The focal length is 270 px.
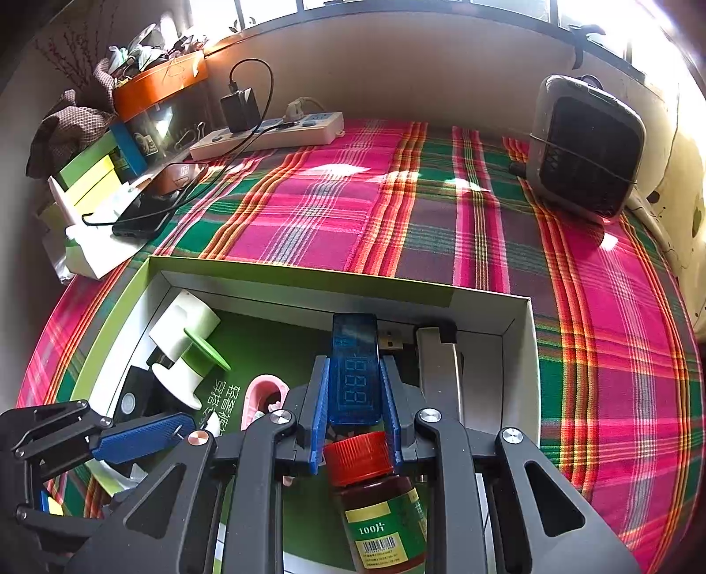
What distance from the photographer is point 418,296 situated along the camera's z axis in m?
0.12

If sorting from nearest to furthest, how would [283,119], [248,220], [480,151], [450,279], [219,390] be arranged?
[219,390]
[450,279]
[248,220]
[480,151]
[283,119]

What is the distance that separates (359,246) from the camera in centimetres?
18.9

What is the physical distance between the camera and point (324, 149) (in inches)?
11.74

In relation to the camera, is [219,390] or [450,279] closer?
[219,390]

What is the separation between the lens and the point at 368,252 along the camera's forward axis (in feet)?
0.61

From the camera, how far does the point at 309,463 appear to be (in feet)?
0.21

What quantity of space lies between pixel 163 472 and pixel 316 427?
50mm

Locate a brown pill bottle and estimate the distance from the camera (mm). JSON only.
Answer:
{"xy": [379, 504], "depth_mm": 71}

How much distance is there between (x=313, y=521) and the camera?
0.09 meters

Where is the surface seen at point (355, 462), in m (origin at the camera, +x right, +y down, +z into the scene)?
(0.001, 0.058, 0.083)

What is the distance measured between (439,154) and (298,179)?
164 millimetres

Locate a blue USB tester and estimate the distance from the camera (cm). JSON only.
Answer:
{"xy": [355, 368], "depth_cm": 12.1}

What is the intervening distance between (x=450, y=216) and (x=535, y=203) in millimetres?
102

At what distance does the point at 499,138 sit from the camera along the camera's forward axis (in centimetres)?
30.7

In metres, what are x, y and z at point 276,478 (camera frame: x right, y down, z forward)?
(-0.020, 0.049, 0.059)

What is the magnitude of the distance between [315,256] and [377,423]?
11.8 cm

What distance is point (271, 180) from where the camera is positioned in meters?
0.26

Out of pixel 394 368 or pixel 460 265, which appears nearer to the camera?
pixel 394 368
